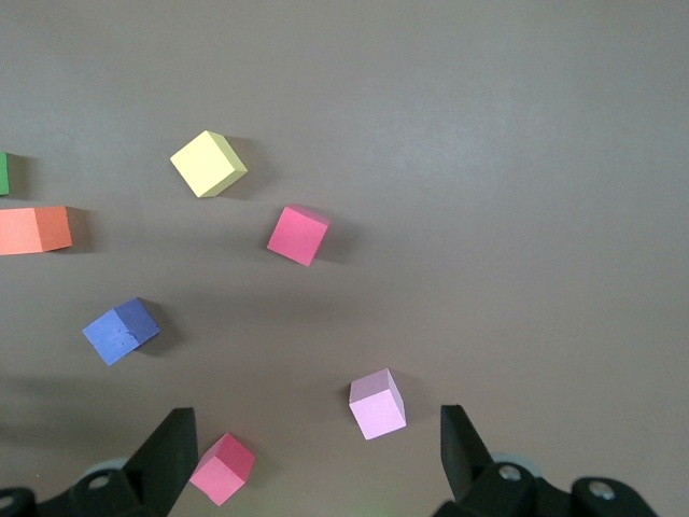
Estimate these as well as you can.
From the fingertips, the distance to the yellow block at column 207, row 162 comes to 420 mm.
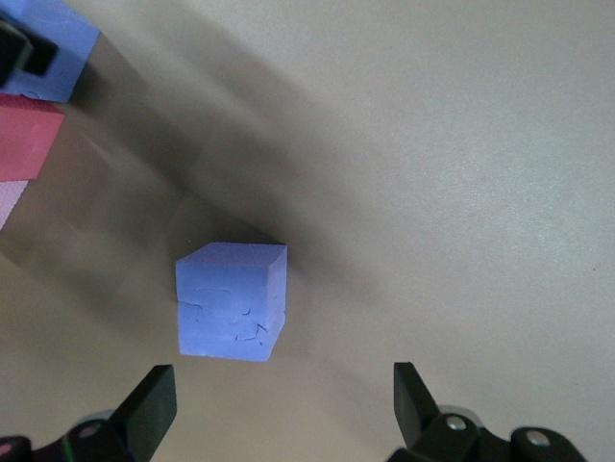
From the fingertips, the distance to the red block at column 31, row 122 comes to 245 mm.
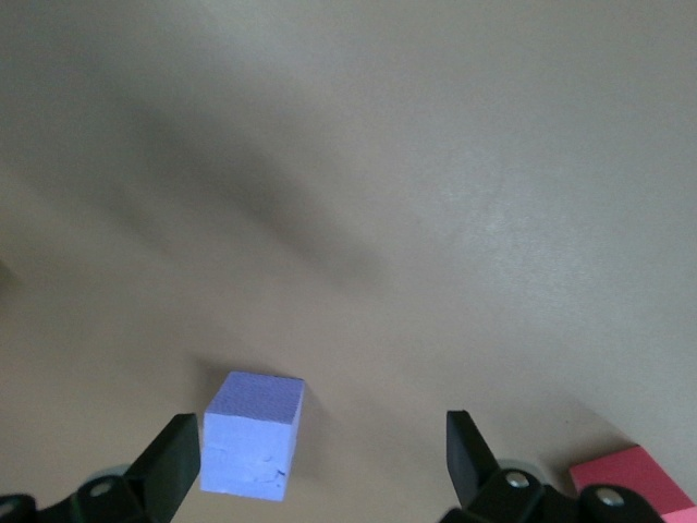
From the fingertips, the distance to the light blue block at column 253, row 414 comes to 136 mm.
